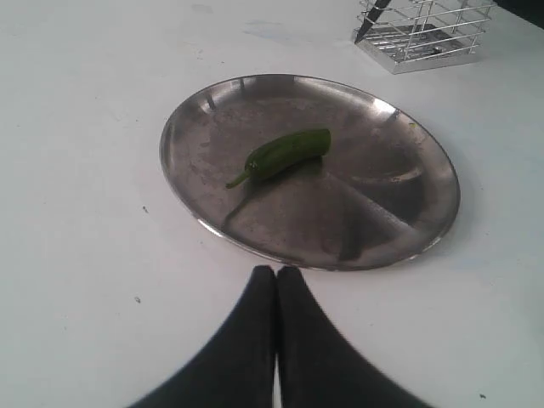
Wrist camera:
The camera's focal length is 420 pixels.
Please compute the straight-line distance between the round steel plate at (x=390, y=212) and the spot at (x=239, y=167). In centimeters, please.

About 12.9 cm.

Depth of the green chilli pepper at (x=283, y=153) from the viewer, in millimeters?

About 340 mm.

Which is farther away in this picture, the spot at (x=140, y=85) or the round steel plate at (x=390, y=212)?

The spot at (x=140, y=85).

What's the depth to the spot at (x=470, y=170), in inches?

About 15.6 in.

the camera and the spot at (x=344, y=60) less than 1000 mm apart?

Yes.

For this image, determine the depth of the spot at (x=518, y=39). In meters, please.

About 0.705 m.

